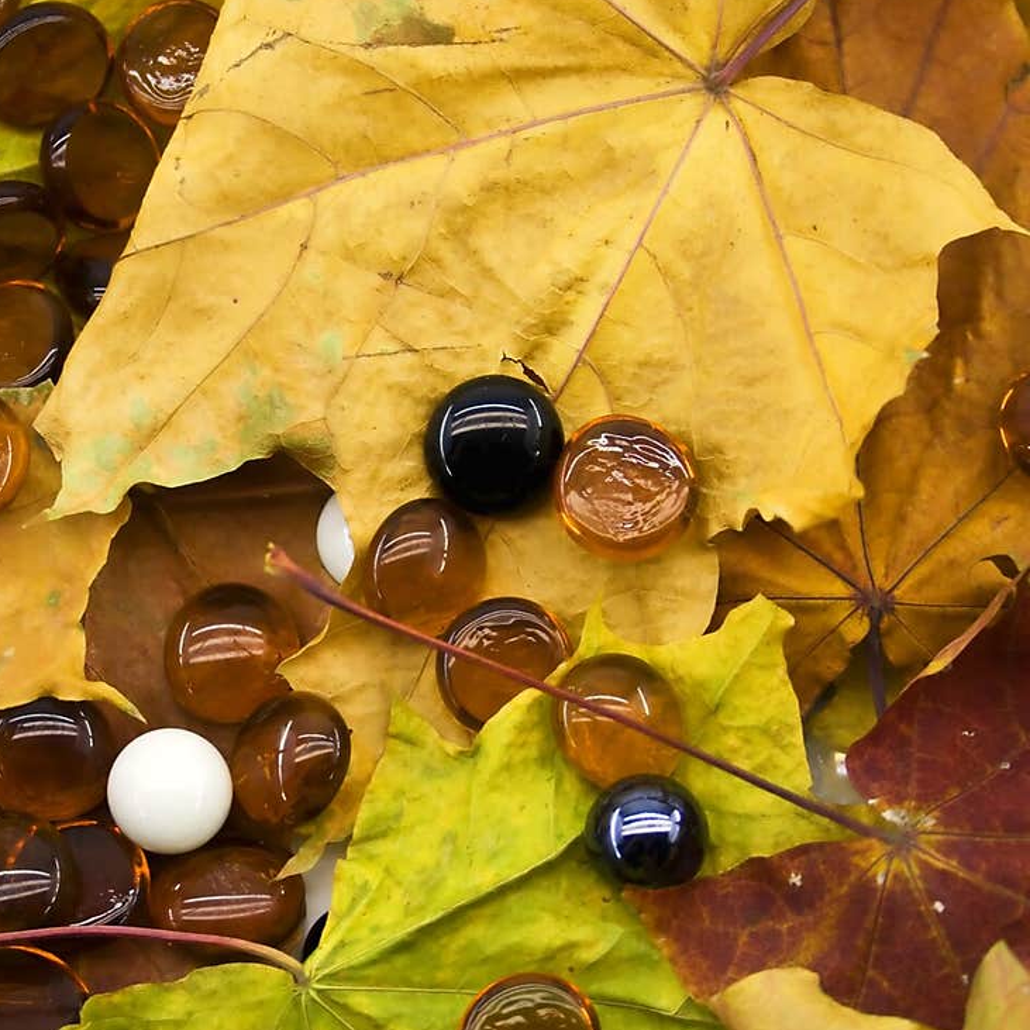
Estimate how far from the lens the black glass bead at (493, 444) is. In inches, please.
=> Around 14.6 in.
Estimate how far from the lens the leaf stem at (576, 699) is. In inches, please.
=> Around 13.6 in.
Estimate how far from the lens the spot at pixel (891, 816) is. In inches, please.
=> Around 14.0 in.
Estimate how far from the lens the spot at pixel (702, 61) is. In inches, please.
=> Around 14.4 in.
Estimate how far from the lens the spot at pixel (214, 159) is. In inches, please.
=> Around 14.2 in.
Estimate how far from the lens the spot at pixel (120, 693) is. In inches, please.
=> Around 15.1 in.
